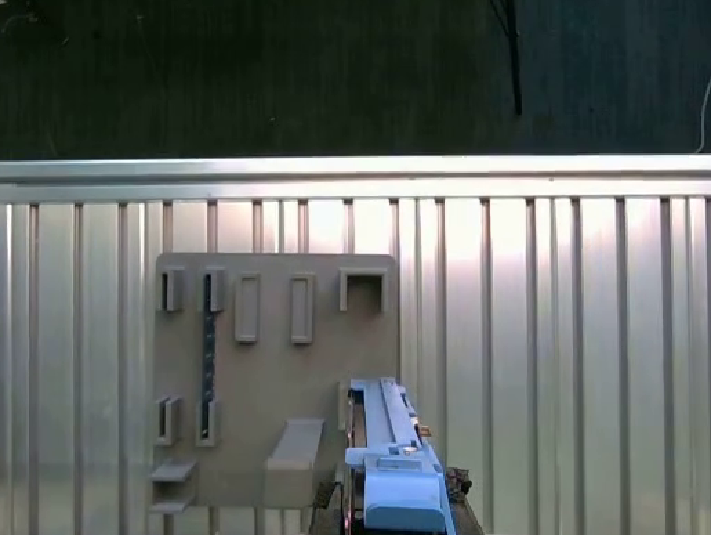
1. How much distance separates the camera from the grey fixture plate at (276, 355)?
Somewhere near 46.1 centimeters.
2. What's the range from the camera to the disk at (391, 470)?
Roughly 13.1 centimeters from the viewpoint.
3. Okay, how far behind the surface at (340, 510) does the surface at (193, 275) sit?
The surface at (193, 275) sits 33.1 centimeters further back.
